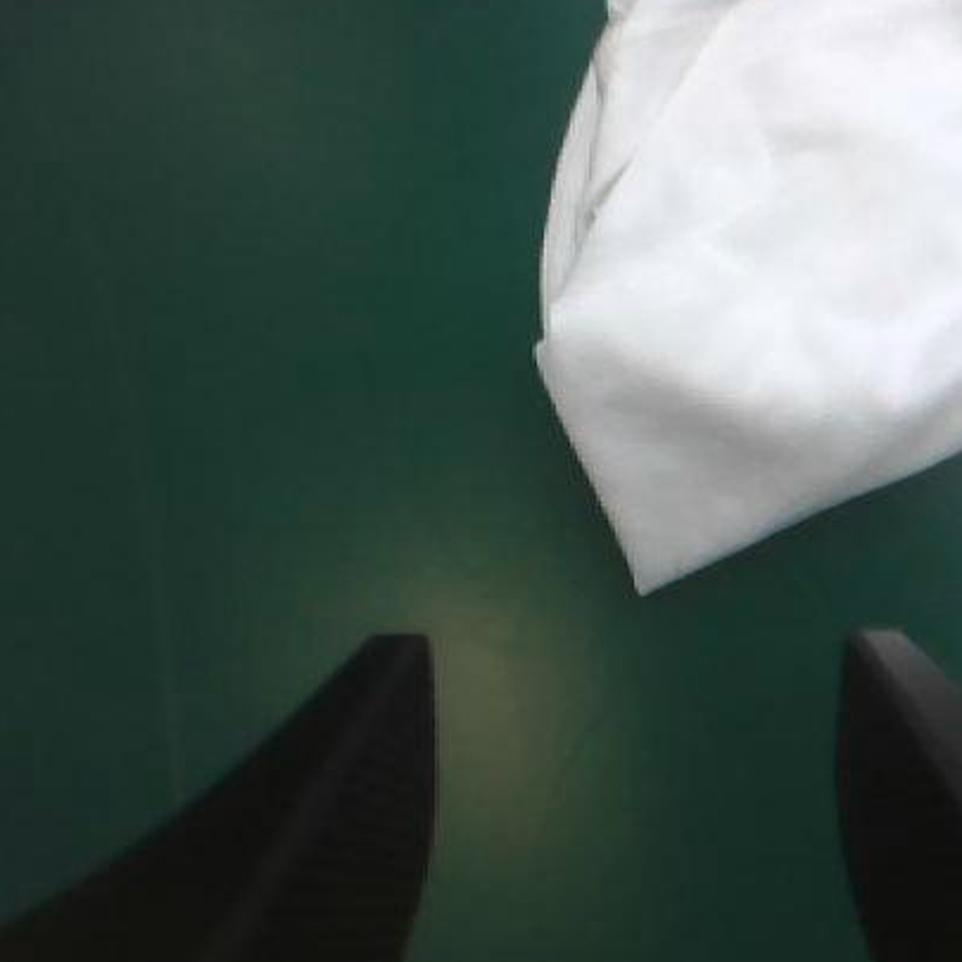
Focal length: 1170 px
fingertip plane to the T-shirt at <880, 274>:
14.8 cm
the T-shirt at <880, 274> sideways distance from gripper:
Right: 5.4 cm
up/down move to align with the T-shirt at <880, 274> (tool frame):
Up: 0.8 cm
